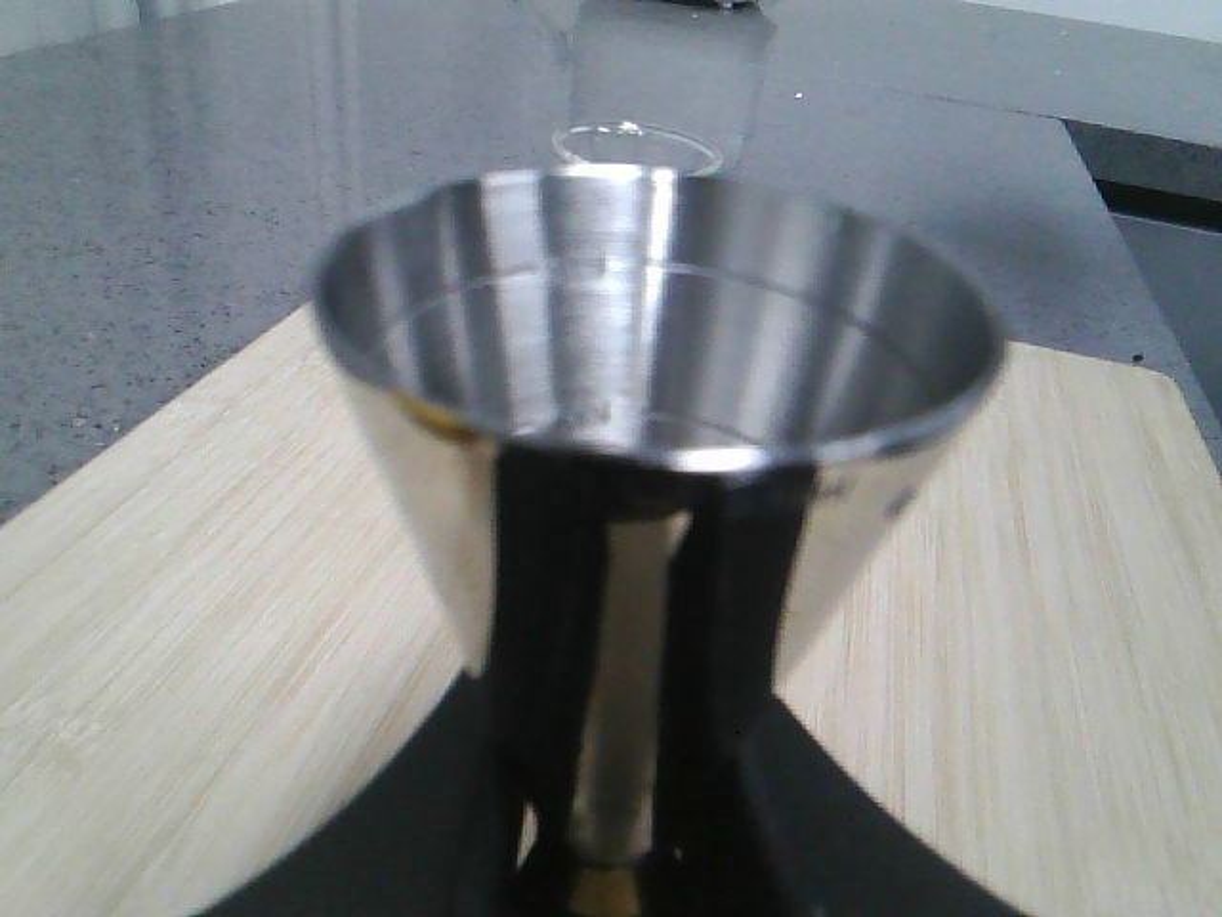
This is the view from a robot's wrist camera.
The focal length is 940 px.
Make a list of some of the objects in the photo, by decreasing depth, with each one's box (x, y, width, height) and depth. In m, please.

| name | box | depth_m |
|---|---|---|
| clear glass | [552, 120, 172, 56] | 0.540 |
| wooden cutting board | [0, 313, 1222, 604] | 0.184 |

